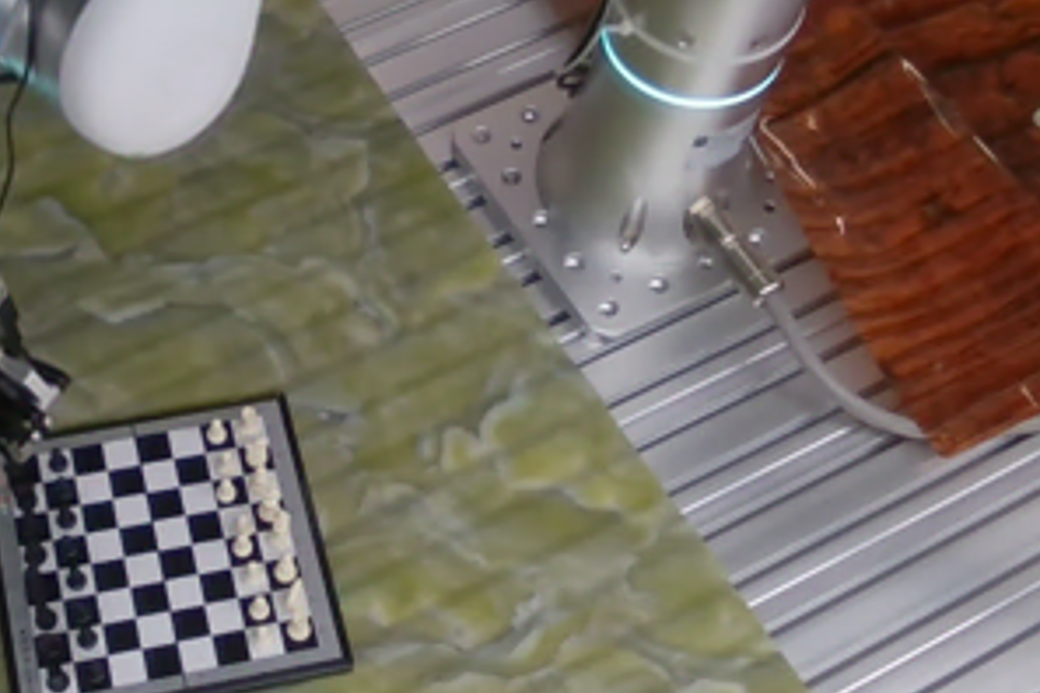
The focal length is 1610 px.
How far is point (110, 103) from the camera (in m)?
0.699
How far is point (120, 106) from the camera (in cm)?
70.2
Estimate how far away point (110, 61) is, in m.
0.686
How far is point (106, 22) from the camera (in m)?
0.681
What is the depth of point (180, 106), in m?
0.723
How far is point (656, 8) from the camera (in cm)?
103.0
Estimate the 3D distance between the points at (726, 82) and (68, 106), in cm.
52.9
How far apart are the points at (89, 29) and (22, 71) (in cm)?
5.8
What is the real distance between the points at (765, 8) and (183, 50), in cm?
47.0
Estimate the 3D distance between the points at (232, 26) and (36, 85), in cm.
9.3
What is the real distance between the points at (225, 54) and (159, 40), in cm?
4.1
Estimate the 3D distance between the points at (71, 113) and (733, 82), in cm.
53.2
